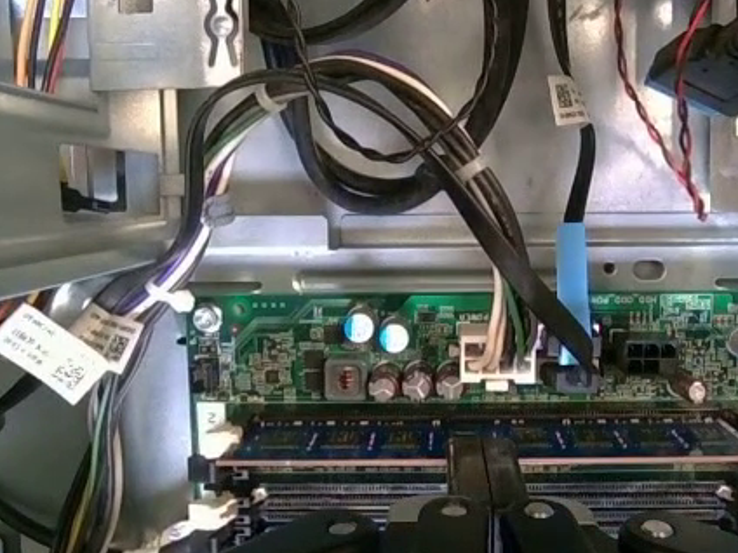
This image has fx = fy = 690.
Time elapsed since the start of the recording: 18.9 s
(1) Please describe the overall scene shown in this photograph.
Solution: The photograph shows the inside of a metal computer chassis, with a green circuit board across the lower part of the view. Bundles of cables run over the bare metal and down to connectors on the board. Dark gripper parts enter from the bottom edge, in front of a memory module and its slots.
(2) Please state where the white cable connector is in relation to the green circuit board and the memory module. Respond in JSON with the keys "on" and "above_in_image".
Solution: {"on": "green circuit board", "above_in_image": "memory module"}
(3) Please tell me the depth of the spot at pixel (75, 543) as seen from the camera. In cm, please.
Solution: Estimated at 20.1 centimeters.
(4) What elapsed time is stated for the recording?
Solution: 18.9 seconds
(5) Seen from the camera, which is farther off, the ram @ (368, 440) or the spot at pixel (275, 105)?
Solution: The farther one is the ram @ (368, 440).
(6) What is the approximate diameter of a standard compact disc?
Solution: Approximately 12 centimetres
